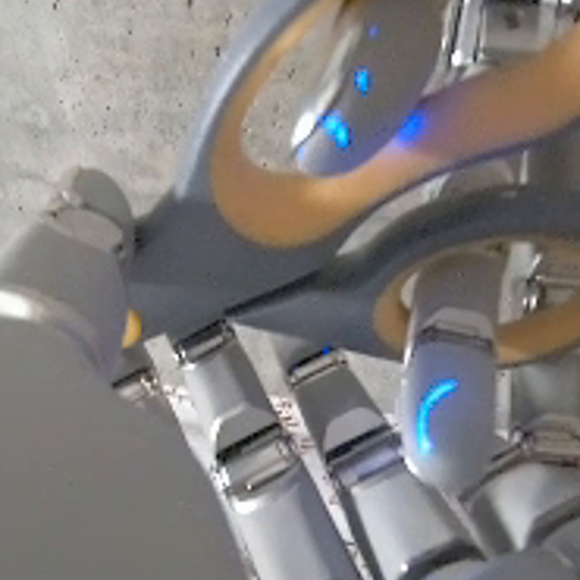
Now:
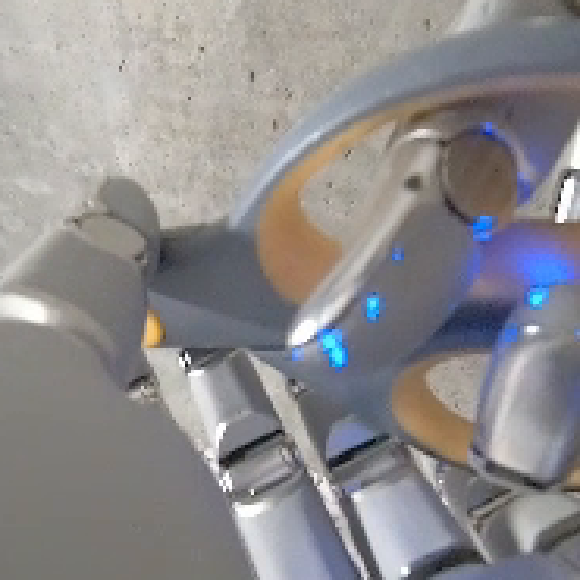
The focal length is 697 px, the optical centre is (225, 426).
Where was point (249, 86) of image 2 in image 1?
[188, 13]
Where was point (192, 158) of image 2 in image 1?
[136, 95]
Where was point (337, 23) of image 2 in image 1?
out of view
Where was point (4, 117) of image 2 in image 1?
out of view
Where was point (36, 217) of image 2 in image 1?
out of view
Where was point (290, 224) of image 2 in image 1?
moved
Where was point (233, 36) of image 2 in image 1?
out of view
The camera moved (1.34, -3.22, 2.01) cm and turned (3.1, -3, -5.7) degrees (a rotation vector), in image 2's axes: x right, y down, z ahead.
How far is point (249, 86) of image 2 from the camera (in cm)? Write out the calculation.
Match in image 1: (188, 13)
Lens distortion: small, but non-square pixels can throw off triangulation
Depth by eye ≈ 81.6 cm
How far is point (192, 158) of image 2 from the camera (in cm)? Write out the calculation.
Match in image 1: (136, 95)
Lens distortion: small, but non-square pixels can throw off triangulation
Depth by eye ≈ 90.6 cm
